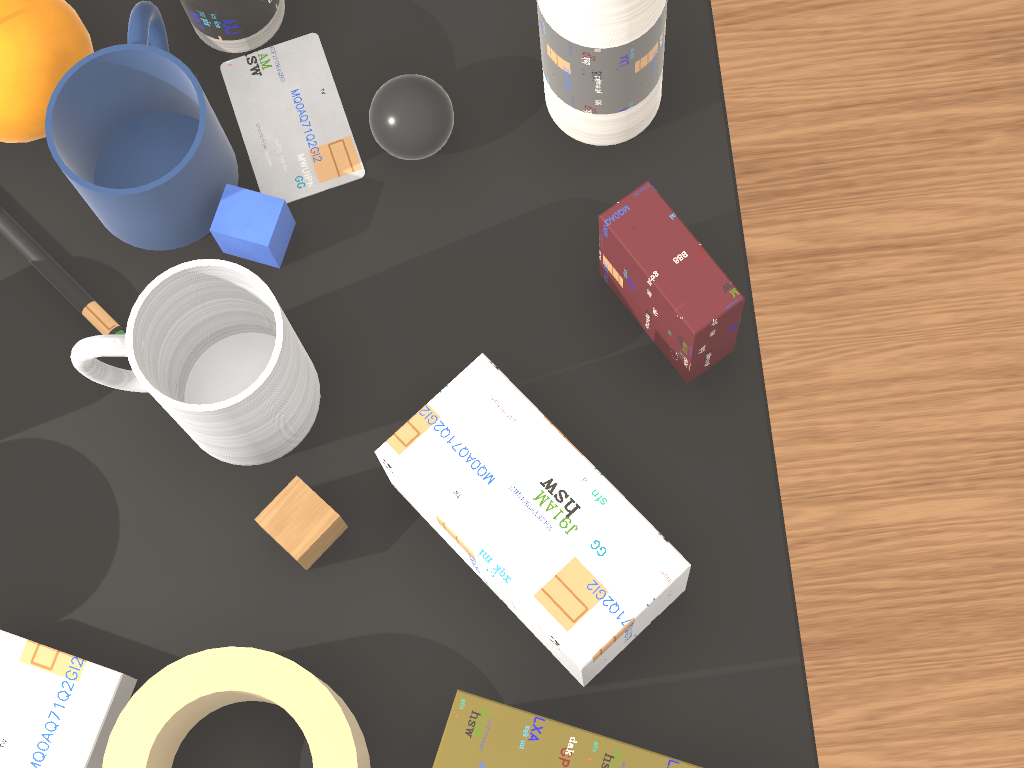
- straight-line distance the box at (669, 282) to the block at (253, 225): 0.213 meters
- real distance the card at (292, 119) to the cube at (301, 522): 0.219 meters
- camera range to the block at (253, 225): 0.921 meters
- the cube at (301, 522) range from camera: 0.886 meters
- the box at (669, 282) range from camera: 0.847 meters
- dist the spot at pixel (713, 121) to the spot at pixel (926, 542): 0.969 meters
